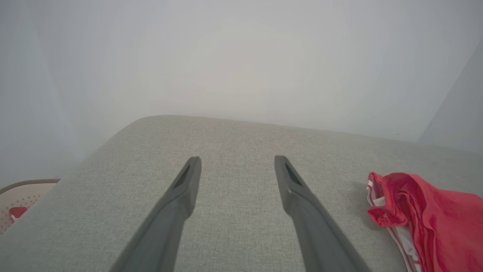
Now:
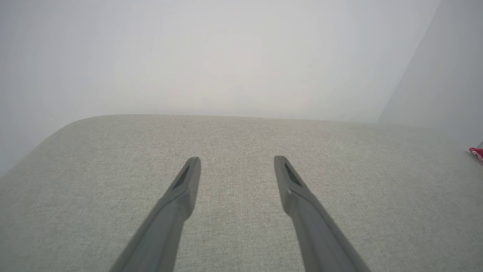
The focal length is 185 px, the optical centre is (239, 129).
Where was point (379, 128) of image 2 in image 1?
[417, 146]
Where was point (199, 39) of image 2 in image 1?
[248, 55]
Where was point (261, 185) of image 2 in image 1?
hidden
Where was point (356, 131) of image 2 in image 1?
[392, 146]
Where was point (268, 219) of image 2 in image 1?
hidden
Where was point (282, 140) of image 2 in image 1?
[319, 147]
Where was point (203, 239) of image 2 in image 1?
[251, 213]
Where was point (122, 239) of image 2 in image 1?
hidden
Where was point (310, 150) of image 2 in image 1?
[345, 158]
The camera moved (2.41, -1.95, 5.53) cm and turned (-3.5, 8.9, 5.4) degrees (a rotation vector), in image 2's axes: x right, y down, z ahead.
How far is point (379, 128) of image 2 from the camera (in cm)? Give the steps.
In image 1: (417, 146)
Lens distortion: too large to triangulate
Depth by eye ~ 37.6 cm
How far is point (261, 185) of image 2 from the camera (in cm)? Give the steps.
In image 1: hidden, so can't triangulate
Depth by eye ~ 24.6 cm
